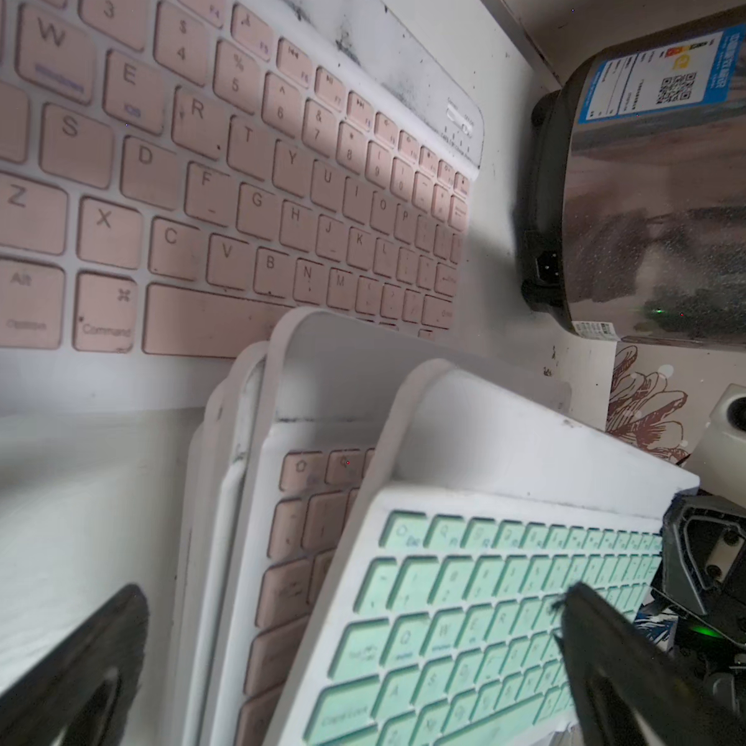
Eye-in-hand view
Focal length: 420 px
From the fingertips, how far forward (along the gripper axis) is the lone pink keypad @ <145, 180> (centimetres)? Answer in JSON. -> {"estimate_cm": 6}
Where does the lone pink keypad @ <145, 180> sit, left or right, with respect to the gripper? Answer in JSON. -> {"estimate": "left"}
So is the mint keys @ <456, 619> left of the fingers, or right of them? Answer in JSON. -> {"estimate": "right"}
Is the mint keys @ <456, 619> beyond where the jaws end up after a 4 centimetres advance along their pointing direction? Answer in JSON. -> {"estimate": false}
